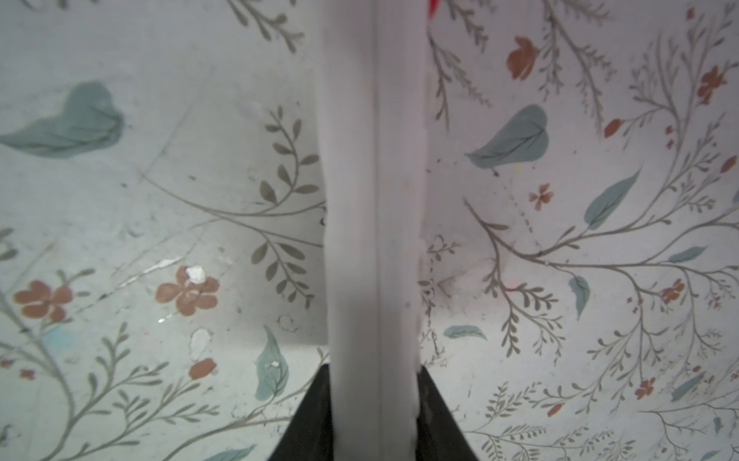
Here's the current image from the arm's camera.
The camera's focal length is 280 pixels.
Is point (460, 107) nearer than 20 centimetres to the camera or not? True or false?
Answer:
True
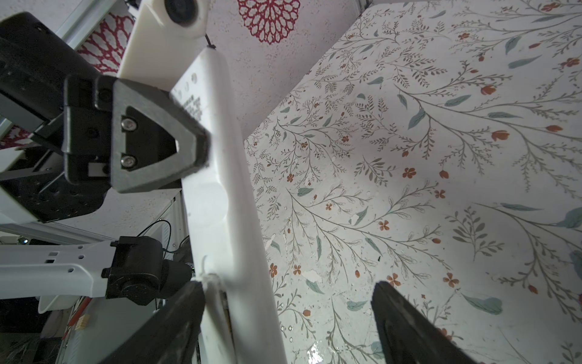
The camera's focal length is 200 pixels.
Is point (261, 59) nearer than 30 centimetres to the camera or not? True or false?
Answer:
False
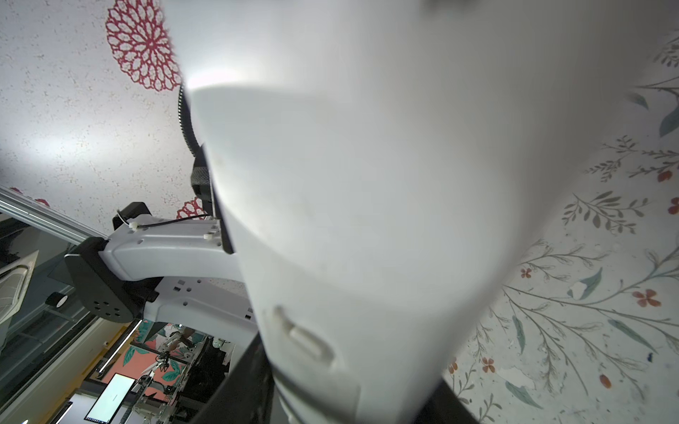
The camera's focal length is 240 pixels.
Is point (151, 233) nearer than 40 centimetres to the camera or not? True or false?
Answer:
True
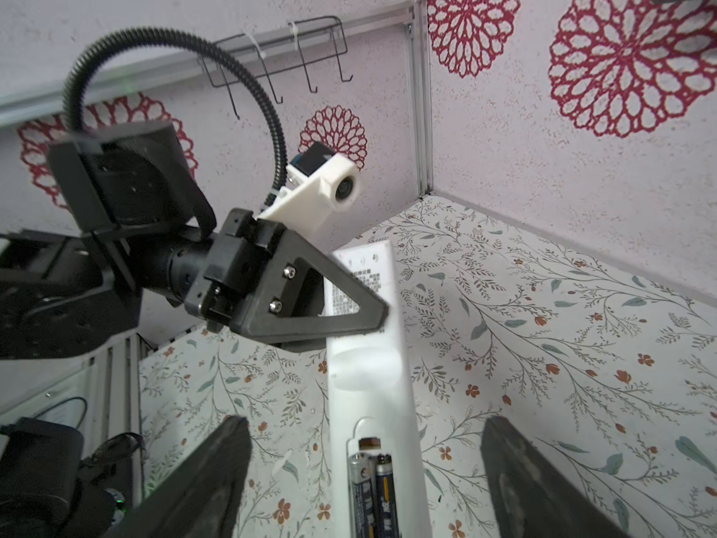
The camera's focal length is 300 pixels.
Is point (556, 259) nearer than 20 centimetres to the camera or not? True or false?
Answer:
False
